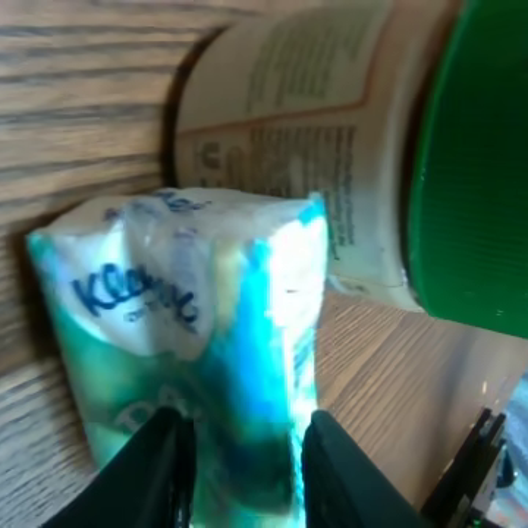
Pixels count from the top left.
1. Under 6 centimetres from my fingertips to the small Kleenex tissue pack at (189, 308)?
Yes
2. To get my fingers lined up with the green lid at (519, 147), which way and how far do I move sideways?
Right: 1.6 inches
